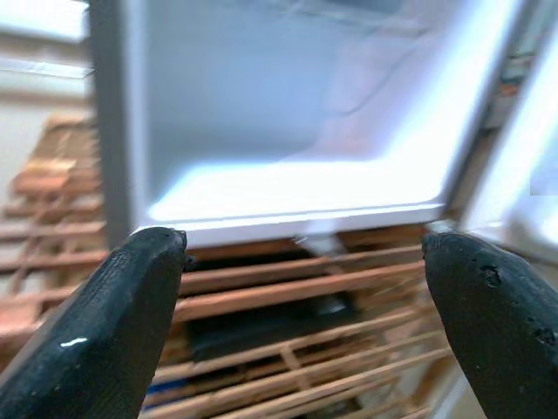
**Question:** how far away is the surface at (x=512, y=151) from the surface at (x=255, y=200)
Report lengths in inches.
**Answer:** approximately 10.9 inches

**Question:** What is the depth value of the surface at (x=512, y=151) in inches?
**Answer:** approximately 14.4 inches

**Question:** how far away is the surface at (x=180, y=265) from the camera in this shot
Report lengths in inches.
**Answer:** approximately 3.7 inches

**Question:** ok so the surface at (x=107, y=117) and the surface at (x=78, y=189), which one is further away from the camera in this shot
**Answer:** the surface at (x=78, y=189)

